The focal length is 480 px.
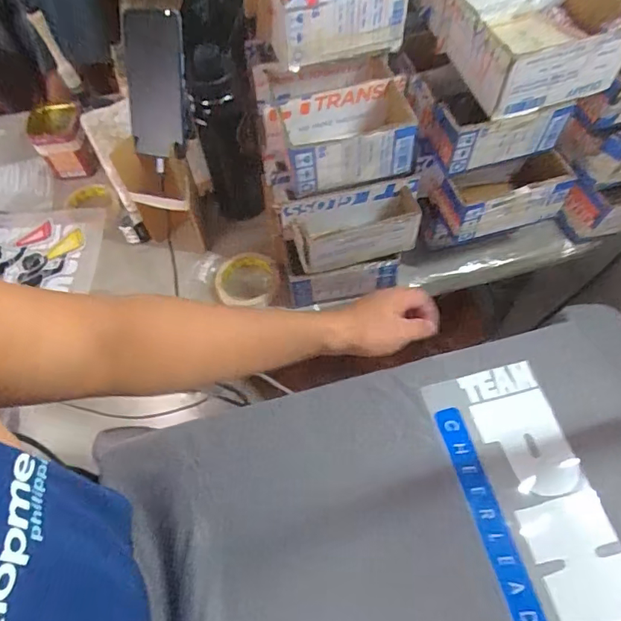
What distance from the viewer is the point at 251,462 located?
46.8 centimetres

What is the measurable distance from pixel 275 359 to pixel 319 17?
1.298ft

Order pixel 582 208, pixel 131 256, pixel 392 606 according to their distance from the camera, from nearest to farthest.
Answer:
pixel 392 606, pixel 582 208, pixel 131 256

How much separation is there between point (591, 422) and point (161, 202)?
0.593 meters

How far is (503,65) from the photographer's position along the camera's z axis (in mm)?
513

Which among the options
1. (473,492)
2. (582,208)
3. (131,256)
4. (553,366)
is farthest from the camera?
(131,256)

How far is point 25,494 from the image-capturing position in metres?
0.242

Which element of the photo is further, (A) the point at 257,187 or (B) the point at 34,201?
(B) the point at 34,201

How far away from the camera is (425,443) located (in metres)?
0.471

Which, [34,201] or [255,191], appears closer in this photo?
[255,191]

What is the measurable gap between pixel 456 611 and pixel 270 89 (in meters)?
0.629

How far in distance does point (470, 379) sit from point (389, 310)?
0.121 meters

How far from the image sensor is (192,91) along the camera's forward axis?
1.966 ft

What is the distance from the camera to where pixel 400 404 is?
0.493m

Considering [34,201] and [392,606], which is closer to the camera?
[392,606]

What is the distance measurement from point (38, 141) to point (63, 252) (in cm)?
20.8

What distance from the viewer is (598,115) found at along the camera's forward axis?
1.945ft

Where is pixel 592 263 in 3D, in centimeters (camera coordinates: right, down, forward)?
(49.7, -8.3, 83.7)

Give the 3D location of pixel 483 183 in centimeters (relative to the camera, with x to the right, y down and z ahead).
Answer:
(25.3, -18.5, 69.5)

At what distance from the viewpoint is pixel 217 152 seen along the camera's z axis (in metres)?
0.701

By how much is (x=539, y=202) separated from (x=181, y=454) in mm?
538

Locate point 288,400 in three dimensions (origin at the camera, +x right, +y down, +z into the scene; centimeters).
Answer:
(-2.3, 9.4, 49.8)

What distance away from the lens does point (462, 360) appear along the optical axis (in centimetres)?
51.4
